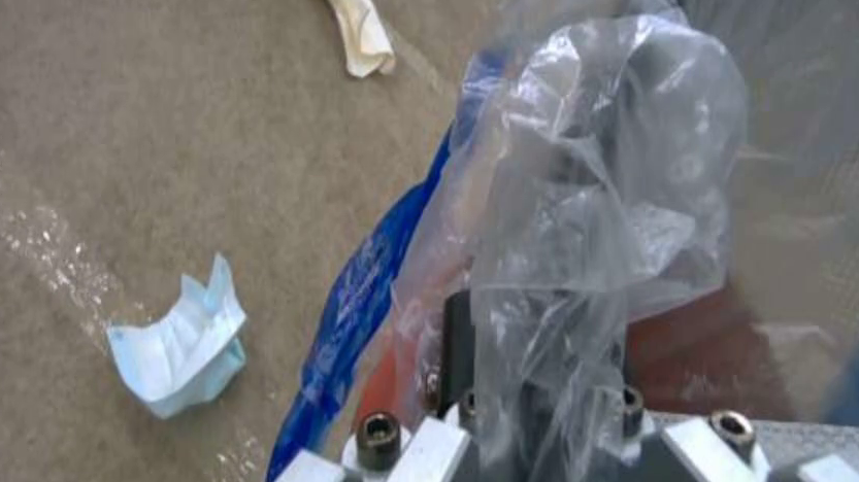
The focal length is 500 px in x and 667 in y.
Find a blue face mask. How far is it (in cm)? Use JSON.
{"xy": [178, 359], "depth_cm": 40.0}
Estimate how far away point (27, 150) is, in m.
0.46
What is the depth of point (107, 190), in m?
0.47
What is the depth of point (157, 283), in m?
0.45
